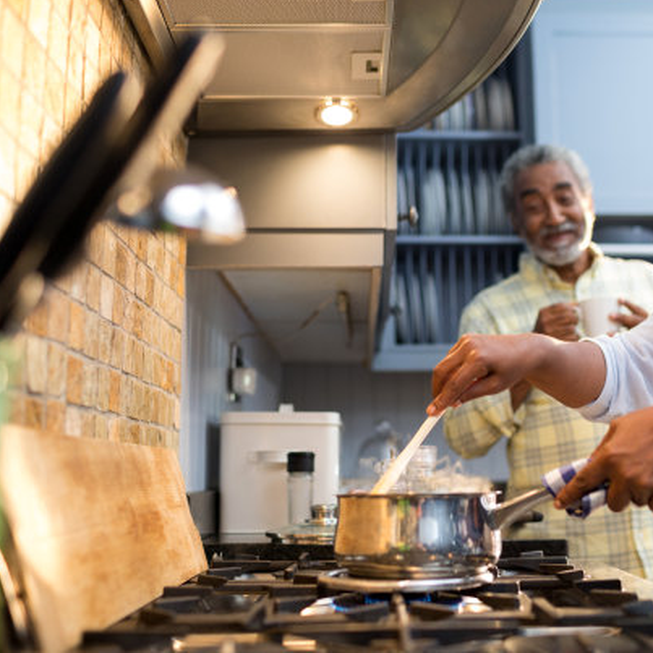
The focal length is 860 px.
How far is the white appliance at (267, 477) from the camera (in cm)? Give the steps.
Opposite edges: (280, 405), (280, 529)
Physical size ≈ 25.4 cm
Size in pixels = 529 − 405 = 124 px
Depth = focal length × physical size ÷ size in pixels = 860 × 25.4 ÷ 124 = 176.2 cm
